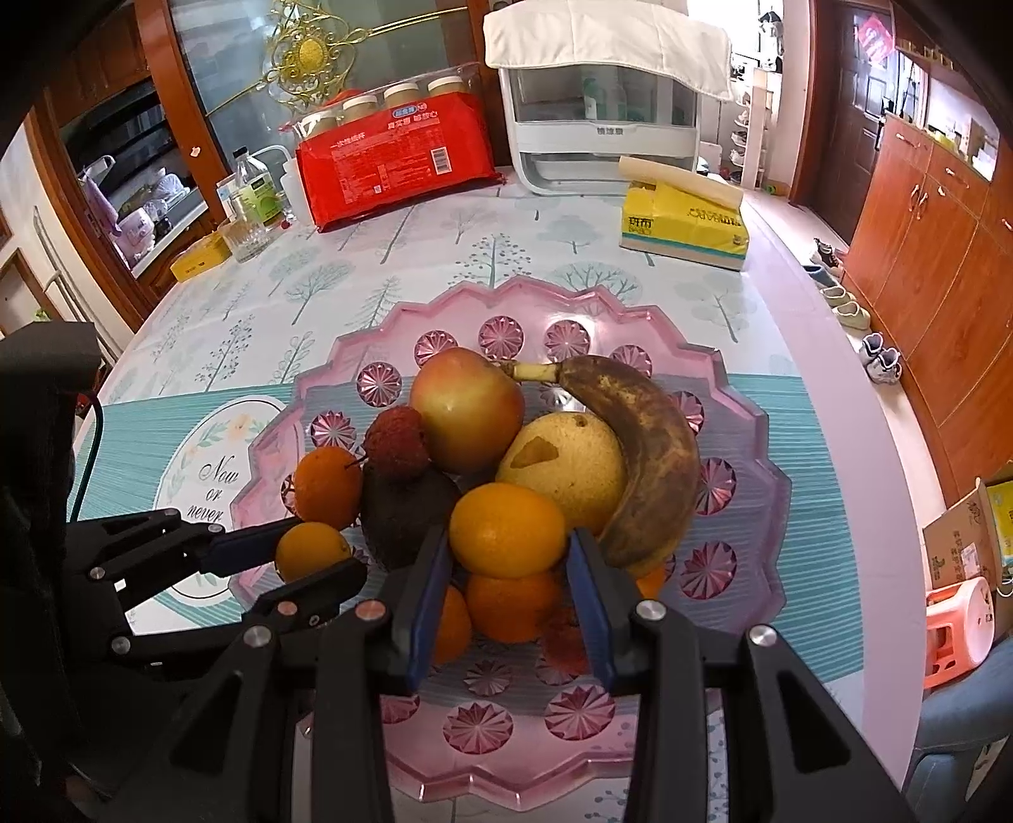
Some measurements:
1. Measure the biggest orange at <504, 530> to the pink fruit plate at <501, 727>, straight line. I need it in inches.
3.7 inches
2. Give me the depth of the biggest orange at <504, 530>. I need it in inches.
4.2 inches
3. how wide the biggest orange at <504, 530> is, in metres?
0.035 metres
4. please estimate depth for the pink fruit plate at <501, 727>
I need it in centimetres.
12.5 centimetres
